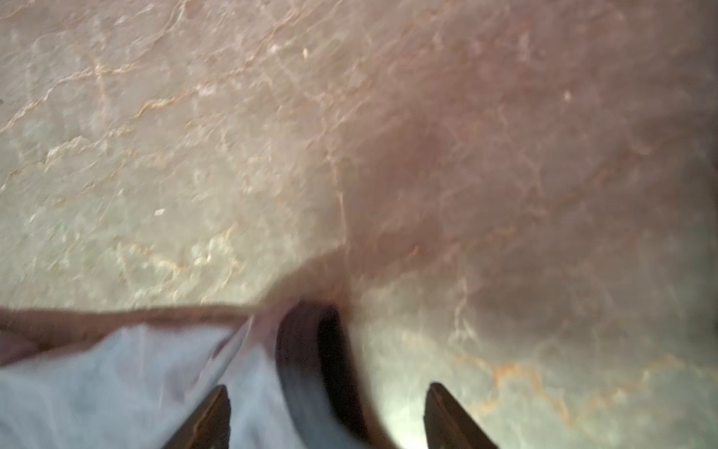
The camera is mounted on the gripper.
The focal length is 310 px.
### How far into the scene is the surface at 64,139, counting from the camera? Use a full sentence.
By my estimate, the surface at 64,139 is 7.0 inches from the camera.

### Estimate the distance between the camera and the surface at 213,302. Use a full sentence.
The camera is separated from the surface at 213,302 by 6.0 inches.

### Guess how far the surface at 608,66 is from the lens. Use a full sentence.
The surface at 608,66 has a depth from the camera of 4.9 inches.

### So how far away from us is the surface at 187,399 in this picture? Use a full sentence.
The surface at 187,399 has a depth from the camera of 6.0 inches.

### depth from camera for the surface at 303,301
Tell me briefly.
The scene depth at the surface at 303,301 is 5.6 inches.

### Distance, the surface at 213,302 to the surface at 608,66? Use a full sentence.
Taking depth into account, the surface at 213,302 and the surface at 608,66 are 7.6 inches apart.

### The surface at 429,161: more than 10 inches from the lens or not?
no

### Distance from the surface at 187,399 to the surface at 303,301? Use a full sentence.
A string stretched from the surface at 303,301 to the surface at 187,399 would measure 3.4 inches.

